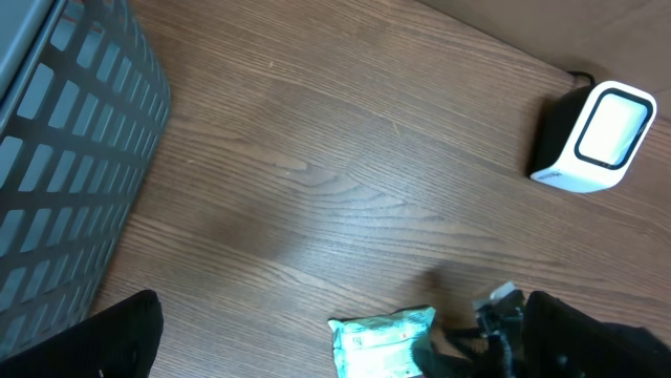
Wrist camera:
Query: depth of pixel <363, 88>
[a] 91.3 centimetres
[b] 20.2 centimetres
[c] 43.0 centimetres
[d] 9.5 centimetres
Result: c
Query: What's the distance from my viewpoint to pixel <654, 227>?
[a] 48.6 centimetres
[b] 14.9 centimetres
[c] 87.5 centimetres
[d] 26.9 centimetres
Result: a
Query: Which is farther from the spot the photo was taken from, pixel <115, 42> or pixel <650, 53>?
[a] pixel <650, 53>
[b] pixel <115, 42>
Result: a
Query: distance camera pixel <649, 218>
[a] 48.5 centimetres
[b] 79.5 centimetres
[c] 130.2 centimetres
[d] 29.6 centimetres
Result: a
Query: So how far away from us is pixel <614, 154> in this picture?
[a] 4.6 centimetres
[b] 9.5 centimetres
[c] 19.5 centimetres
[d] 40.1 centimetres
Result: d
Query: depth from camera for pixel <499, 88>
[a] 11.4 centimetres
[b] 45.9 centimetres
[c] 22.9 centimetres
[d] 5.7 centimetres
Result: b
